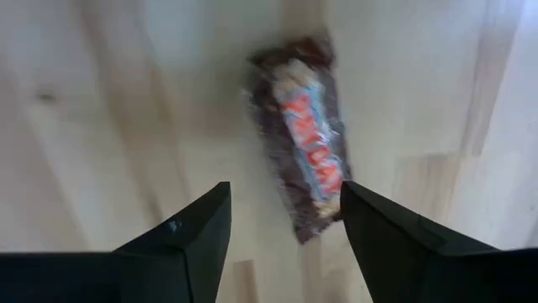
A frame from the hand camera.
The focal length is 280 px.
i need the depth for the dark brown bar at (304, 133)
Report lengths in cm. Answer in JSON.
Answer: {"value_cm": 13}
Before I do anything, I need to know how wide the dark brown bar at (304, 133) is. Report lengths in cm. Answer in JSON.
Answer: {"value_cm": 4}
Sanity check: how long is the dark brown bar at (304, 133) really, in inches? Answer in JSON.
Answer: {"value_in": 4}
